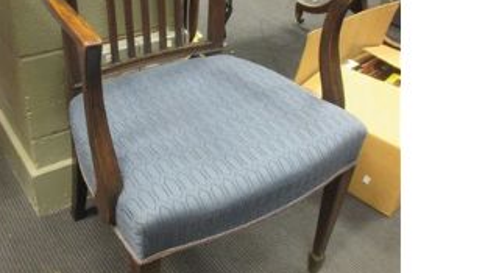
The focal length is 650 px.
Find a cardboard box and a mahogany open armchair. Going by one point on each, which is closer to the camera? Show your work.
Cardboard box: pixel (367, 102), depth ≈ 159.7 cm
Mahogany open armchair: pixel (180, 103), depth ≈ 118.3 cm
Compare the depths: 118.3 < 159.7
Closer: mahogany open armchair
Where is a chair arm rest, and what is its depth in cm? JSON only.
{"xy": [89, 89], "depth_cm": 94.4}
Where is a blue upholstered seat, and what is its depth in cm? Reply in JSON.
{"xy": [214, 147], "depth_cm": 107.7}
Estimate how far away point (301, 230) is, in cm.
151.2
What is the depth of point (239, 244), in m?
1.462
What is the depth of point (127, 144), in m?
1.076
